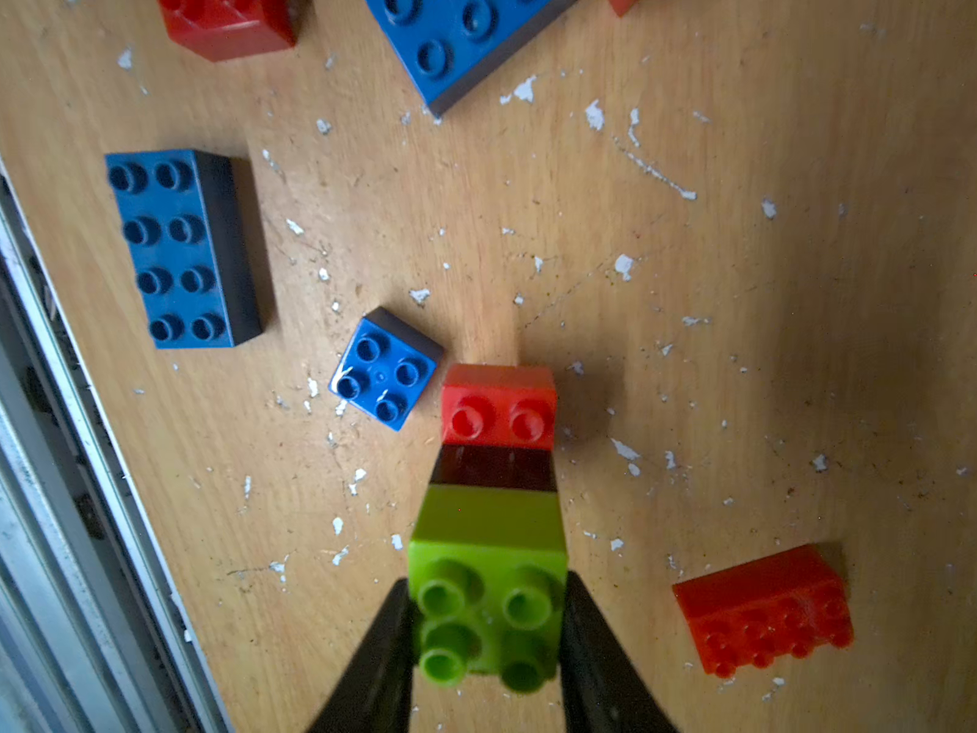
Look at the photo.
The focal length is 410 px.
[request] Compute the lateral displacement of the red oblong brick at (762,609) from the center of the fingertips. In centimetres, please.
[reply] Right by 12.1 cm.
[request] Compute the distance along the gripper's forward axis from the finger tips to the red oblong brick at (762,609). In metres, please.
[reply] Roughly 0.051 m.
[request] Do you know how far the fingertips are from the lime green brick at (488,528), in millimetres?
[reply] Roughly 23 mm.
